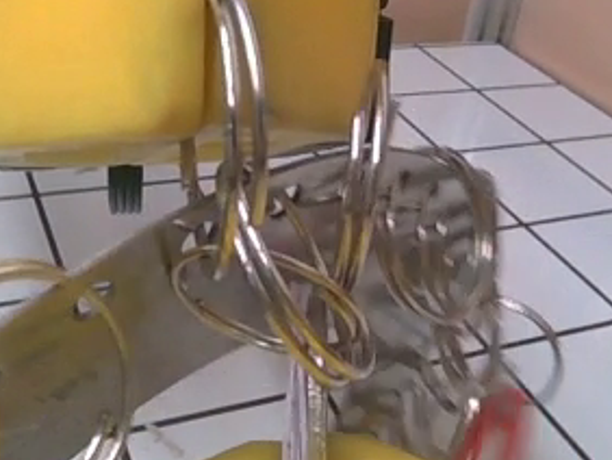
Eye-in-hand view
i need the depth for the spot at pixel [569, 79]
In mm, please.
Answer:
Approx. 857 mm.
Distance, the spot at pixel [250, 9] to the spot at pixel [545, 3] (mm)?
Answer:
Approx. 868 mm.
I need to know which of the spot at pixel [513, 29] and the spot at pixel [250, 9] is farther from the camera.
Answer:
The spot at pixel [513, 29].
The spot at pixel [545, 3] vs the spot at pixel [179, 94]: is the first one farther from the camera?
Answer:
Yep.
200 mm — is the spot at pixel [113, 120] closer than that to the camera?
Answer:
Yep.
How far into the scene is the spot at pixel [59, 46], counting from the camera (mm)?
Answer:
Approx. 73 mm.
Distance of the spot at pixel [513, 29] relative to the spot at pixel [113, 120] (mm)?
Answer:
Approx. 904 mm.
